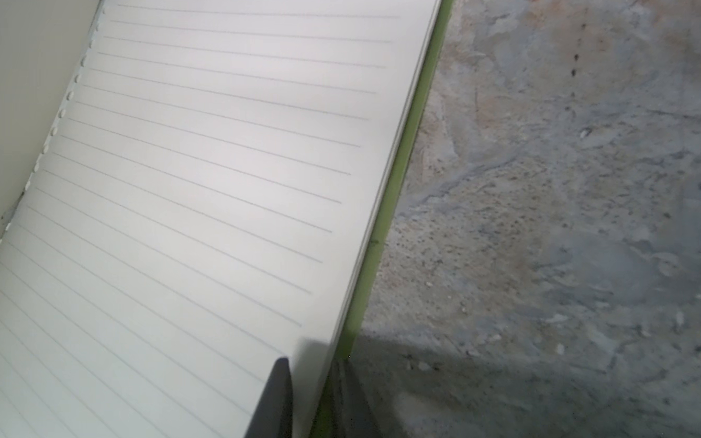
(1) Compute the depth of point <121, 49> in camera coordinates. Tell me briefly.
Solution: Somewhere near 16.3 cm.
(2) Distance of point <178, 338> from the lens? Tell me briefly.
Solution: 12.2 cm, roughly.
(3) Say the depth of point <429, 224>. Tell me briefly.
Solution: Approximately 11.0 cm.
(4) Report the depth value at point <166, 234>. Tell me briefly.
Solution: I'd estimate 13.0 cm.
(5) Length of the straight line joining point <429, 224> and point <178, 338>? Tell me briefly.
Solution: About 9.2 cm.
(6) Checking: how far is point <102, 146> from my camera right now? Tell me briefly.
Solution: 15.1 cm from the camera.
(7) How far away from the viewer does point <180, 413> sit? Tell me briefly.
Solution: 11.7 cm, roughly.
